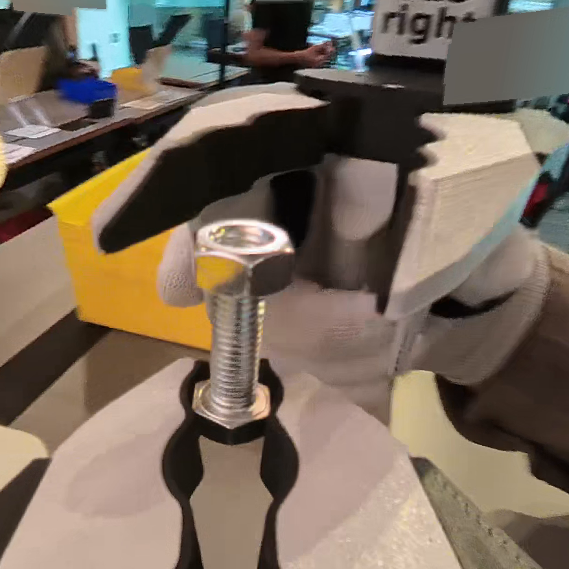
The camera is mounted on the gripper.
### distance camera the spot at [467, 146]
Close to 0.13 meters.

### Where along the depth axis is the spot at [335, 55], counting from the camera?
Looks like 4.32 meters.

### How far off is the spot at [159, 58] from whoever took this picture?
I'd estimate 3.75 meters.

### Give an estimate of the distance between the spot at [411, 362] and the spot at [523, 376].
Around 0.07 meters.

### Distance of the spot at [107, 122] from the lens?
2.97 meters from the camera.

### Quick check: how far is the spot at [107, 122] from the spot at [159, 58]?
approx 0.97 meters

